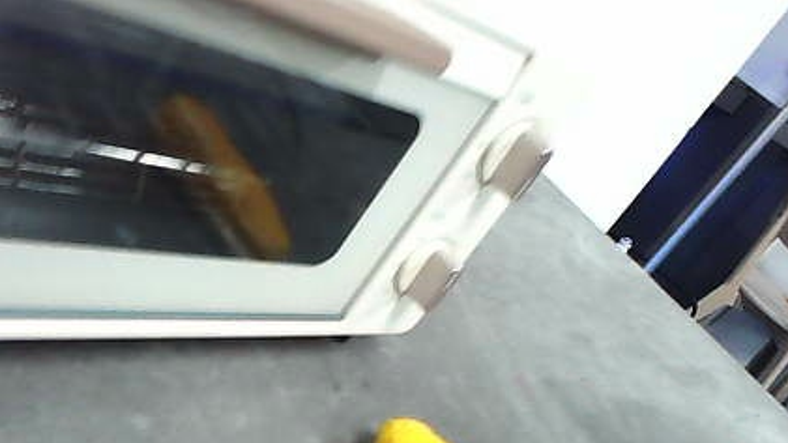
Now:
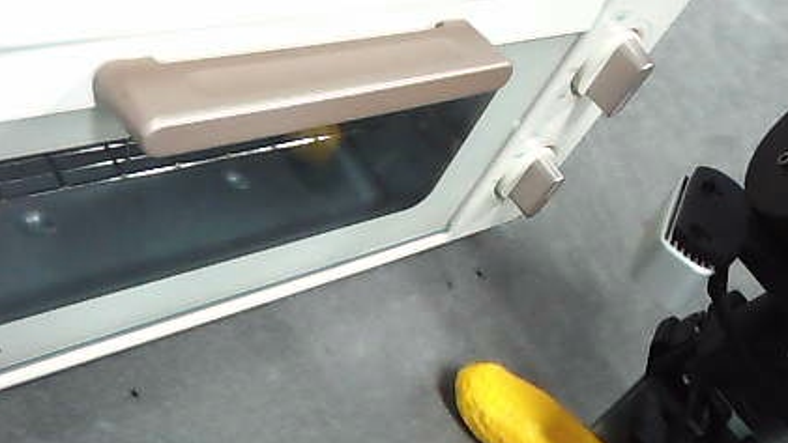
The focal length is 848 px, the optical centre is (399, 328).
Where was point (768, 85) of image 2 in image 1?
[612, 308]
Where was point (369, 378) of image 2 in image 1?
out of view
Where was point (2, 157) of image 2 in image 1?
out of view
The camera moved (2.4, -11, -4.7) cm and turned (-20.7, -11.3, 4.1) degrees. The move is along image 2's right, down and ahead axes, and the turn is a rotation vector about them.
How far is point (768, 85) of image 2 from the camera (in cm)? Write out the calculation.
Match in image 1: (612, 308)
Lens distortion: small
With the camera's turn undone = (612, 308) rotated by (20.7, 11.3, -4.1) degrees = (817, -56)
Parallax in y = -56 - 85 = -141 px
Pixels from centre = -56 - 328 = -384 px
Depth = (focal length · move down - pixels from centre · move ahead) / parallax = (848 · (-11) - (-384) · (-4.7)) / (-141) = (-9328 - 1804.8) / (-141) = -11132.8 / (-141) = 79.0 cm
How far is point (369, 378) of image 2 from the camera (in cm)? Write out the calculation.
Match in image 1: out of view, so can't triangulate
Depth ≈ 43.6 cm
